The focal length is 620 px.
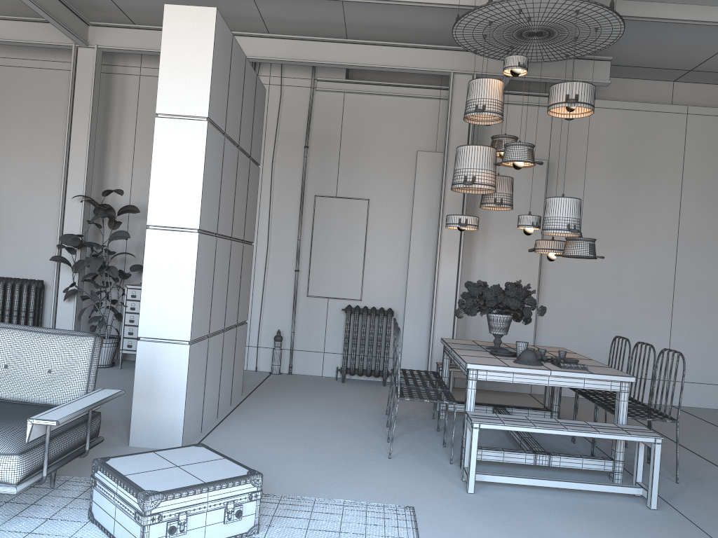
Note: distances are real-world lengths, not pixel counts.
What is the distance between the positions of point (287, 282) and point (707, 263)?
17.8 feet

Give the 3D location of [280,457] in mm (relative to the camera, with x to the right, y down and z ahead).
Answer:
(-573, 1380, 4558)

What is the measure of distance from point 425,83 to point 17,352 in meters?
6.51

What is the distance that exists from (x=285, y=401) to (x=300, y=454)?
179 centimetres

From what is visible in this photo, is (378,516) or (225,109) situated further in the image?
(225,109)

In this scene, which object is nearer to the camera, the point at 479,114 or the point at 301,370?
the point at 479,114

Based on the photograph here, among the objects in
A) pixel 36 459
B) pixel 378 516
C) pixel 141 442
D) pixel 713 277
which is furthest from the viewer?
pixel 713 277

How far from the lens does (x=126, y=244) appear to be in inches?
323

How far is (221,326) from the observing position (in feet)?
17.8

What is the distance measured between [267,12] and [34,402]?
5314 millimetres

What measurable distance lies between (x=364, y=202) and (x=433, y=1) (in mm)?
2686

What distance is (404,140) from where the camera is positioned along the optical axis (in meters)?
8.11

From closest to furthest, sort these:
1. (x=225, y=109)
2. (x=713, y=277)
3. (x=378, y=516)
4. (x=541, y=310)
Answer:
(x=378, y=516)
(x=225, y=109)
(x=541, y=310)
(x=713, y=277)

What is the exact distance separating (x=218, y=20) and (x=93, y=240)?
15.2 ft

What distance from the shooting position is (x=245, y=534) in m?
3.17

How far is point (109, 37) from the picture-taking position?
7583 millimetres

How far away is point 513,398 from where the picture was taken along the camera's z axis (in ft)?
24.9

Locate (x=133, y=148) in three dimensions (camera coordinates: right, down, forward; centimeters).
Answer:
(-298, -160, 821)

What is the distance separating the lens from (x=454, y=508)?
3.80 meters

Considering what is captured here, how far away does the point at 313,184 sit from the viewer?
8.15 meters

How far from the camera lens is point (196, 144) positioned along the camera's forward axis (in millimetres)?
4534

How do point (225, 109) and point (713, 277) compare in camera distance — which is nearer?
point (225, 109)

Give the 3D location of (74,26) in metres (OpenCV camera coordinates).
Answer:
(-3.32, -2.83, 7.25)
